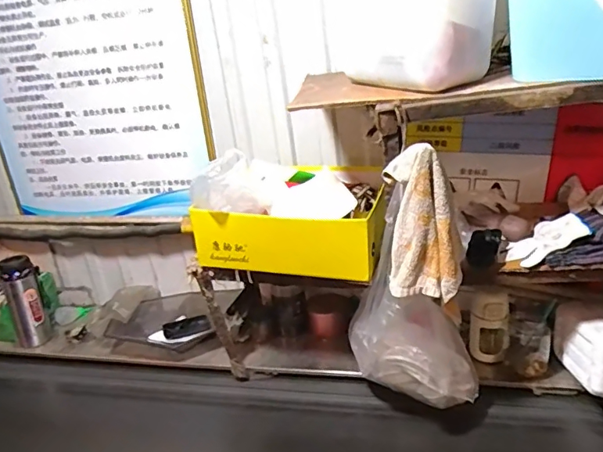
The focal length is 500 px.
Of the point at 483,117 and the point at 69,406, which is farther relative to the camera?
the point at 69,406

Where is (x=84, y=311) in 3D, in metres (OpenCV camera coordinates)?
(-0.601, 0.237, 1.383)

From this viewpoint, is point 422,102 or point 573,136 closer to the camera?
point 422,102

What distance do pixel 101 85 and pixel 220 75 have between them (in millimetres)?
303

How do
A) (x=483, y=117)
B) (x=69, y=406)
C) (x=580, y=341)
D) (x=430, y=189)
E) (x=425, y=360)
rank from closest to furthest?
(x=430, y=189) → (x=425, y=360) → (x=580, y=341) → (x=483, y=117) → (x=69, y=406)

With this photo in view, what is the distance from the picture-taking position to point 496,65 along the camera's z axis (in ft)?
2.731

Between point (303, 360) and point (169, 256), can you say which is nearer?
point (303, 360)

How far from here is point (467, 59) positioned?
77.6 centimetres

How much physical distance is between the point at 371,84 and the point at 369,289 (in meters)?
0.369

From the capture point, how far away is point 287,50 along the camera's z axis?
42.01 inches

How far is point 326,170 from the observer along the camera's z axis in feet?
3.315

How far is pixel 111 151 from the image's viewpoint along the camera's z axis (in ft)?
4.073

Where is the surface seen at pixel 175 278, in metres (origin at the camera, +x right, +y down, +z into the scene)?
(-0.340, 0.143, 1.349)

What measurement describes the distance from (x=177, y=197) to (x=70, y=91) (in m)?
0.363

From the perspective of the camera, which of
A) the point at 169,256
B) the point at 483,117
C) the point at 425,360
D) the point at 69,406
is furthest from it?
the point at 169,256

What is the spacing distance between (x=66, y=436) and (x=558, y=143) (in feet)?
3.849

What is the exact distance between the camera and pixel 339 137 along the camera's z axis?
1.080 m

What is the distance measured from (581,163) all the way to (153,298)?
104.3cm

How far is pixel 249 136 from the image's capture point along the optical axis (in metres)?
1.158

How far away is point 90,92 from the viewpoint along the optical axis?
1.200 metres

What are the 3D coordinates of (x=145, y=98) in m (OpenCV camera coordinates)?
(-0.367, -0.298, 1.172)

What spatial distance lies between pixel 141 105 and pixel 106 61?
12.9 cm

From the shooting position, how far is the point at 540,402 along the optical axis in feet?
3.016
